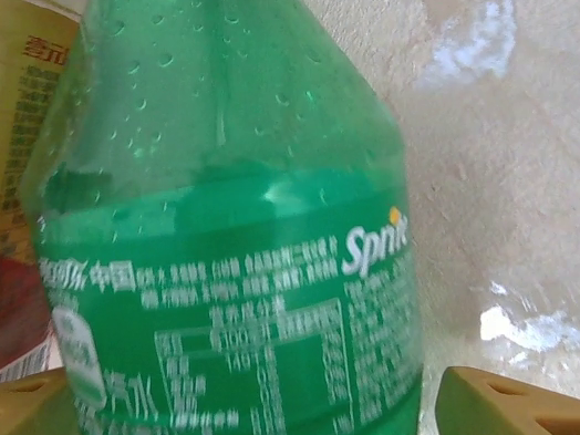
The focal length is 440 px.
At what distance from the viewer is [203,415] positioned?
0.06 metres

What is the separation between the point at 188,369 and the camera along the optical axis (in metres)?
0.05

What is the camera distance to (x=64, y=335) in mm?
59

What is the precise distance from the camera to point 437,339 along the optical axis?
0.11 metres

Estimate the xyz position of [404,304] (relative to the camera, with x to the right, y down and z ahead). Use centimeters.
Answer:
(1.8, 1.4, 6.9)

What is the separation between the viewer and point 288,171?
5.5cm

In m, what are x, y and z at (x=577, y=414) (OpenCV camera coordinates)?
(0.046, 0.032, 0.072)

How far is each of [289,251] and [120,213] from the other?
0.83 inches

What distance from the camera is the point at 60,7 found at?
72 millimetres

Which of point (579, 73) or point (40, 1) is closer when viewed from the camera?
point (40, 1)

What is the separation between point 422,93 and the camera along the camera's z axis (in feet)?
0.33

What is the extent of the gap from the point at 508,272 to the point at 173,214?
0.09m

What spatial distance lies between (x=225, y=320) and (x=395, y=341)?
0.03 meters

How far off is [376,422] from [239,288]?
32 mm

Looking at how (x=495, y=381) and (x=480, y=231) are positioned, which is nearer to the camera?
(x=495, y=381)

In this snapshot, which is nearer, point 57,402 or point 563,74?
point 57,402

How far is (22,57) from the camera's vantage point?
6.7 cm

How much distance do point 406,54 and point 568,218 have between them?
52 millimetres

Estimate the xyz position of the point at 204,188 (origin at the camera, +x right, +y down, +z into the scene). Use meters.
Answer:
(-0.010, -0.003, 0.052)

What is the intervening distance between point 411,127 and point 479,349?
0.06 m

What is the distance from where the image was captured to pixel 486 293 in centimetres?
10.7
